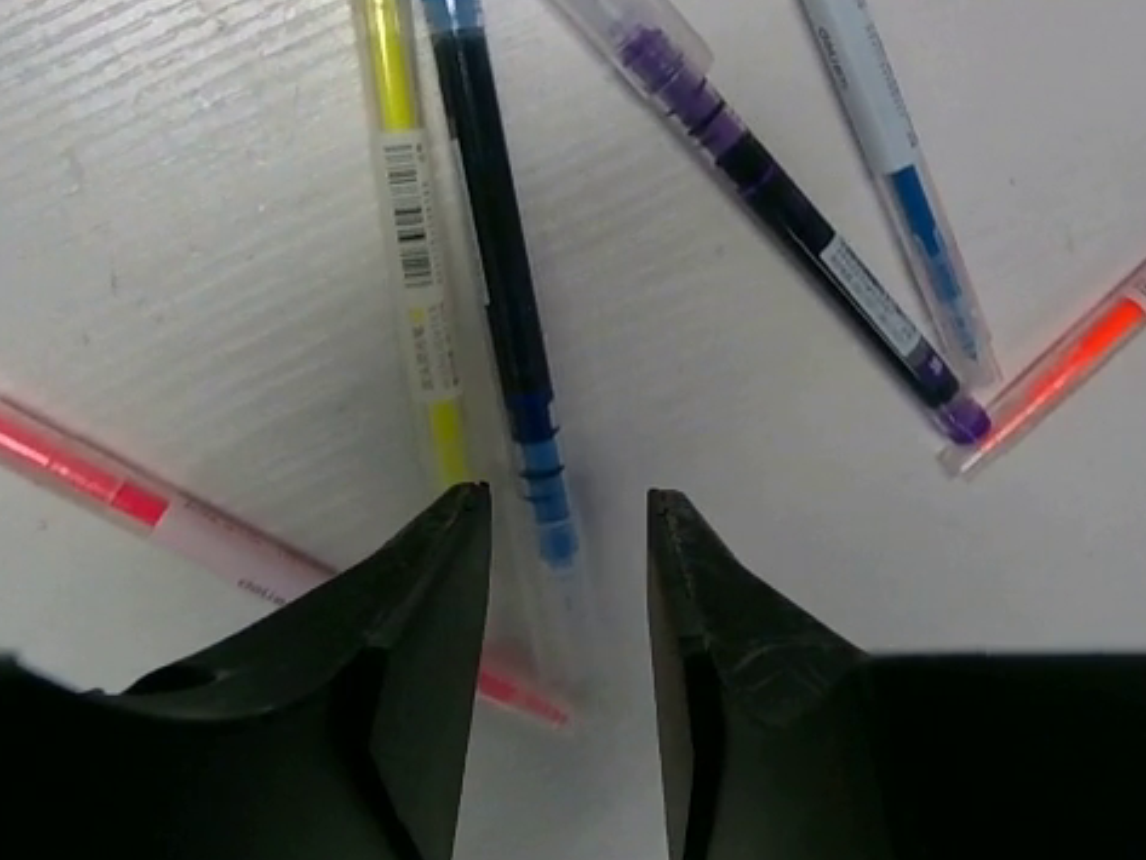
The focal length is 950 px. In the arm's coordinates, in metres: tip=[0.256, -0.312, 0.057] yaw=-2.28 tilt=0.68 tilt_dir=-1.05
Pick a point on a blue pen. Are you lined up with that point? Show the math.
Blue pen: pixel (837, 8)
Going straight down, the gripper lands at: (524, 444)
Offset right in the image ~ 0.059 m
Offset up in the image ~ 0.081 m
Image right, in the arm's axes = (cos(yaw), sin(yaw)) = (cos(-2.28), sin(-2.28)) = (-0.651, -0.759)
Image up, in the arm's axes = (-sin(yaw), cos(yaw)) = (0.759, -0.651)
Move = offset right * image right + offset up * image up = 0.059 * (-0.651, -0.759) + 0.081 * (0.759, -0.651) = (0.023, -0.098) m
New position = tip + move = (0.256, -0.312) + (0.023, -0.098) = (0.279, -0.410) m
Length of the move = sqrt(0.023**2 + (-0.098)**2) = 0.101 m
Lined up (within 0.02 m)? 0.101 >= 0.02, so no
